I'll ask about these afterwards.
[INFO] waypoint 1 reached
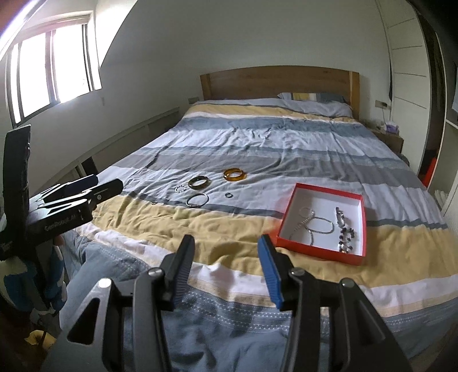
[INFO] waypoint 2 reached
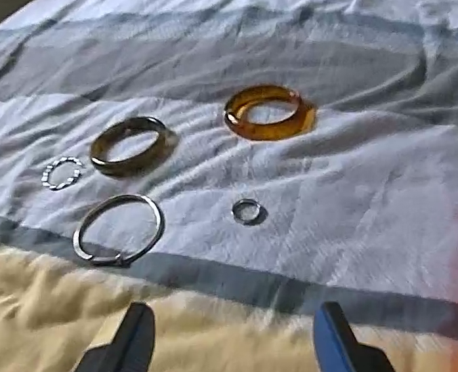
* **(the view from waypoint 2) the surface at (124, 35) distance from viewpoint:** 0.58 m
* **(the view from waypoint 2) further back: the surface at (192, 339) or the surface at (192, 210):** the surface at (192, 210)
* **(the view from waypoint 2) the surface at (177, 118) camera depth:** 0.39 m
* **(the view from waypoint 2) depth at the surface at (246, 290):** 0.24 m
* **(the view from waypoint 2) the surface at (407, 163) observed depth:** 0.30 m
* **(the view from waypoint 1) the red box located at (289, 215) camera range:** 0.44 m
